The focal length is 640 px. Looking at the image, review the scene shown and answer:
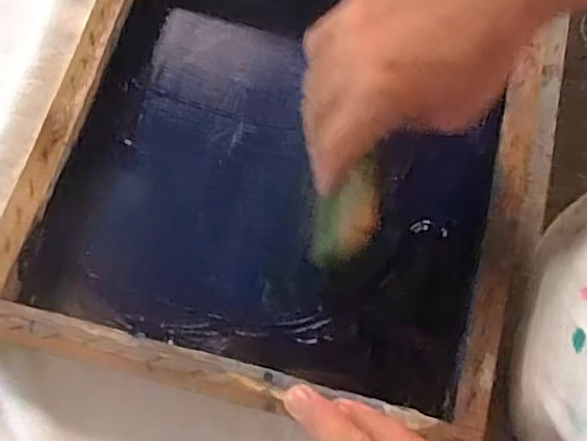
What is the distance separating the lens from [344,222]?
357 millimetres

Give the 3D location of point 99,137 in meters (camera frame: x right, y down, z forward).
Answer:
(-0.146, -0.063, 0.479)

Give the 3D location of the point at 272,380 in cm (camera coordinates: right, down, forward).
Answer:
(-1.3, 9.6, 39.6)

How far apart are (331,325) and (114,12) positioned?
0.271 m

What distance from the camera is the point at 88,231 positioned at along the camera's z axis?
467mm

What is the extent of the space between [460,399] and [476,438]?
2.3 cm

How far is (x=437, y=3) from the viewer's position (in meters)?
0.322

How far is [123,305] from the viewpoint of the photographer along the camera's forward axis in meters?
0.449

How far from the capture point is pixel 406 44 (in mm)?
319

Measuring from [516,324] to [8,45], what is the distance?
16.89 inches

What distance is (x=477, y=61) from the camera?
0.319 m

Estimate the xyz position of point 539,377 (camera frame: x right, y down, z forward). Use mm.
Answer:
(146, 92, 384)

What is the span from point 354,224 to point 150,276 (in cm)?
17.5

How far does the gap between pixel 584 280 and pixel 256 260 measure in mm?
215

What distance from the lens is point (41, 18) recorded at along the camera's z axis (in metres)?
0.489

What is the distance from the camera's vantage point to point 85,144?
1.561 feet

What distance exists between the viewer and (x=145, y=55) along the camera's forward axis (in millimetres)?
498

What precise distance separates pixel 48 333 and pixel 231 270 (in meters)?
0.126
